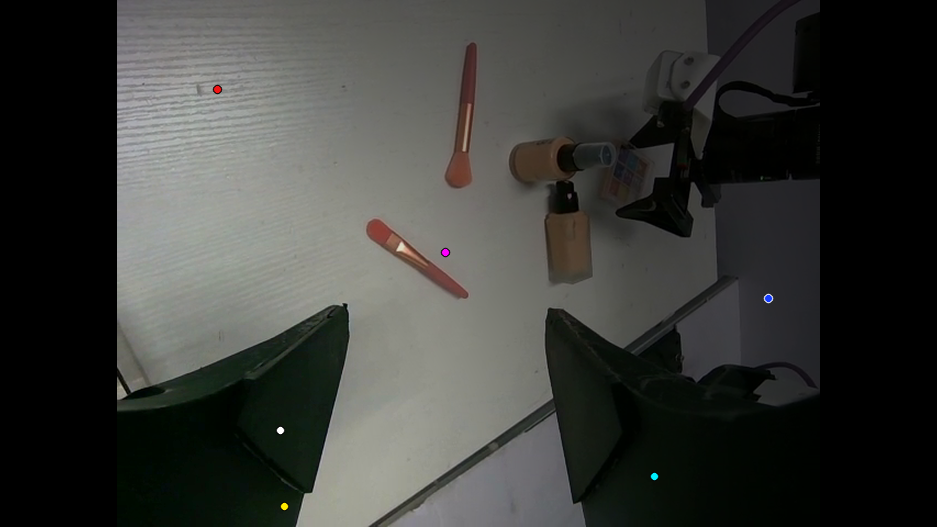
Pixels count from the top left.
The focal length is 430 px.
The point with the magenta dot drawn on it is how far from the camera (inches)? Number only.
14.6
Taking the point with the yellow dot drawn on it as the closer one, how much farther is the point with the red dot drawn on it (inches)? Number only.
6.3
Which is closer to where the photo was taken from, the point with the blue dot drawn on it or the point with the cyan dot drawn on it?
point with the cyan dot drawn on it
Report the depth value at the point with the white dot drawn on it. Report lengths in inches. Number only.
3.8
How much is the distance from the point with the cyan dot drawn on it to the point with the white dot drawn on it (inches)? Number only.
3.0
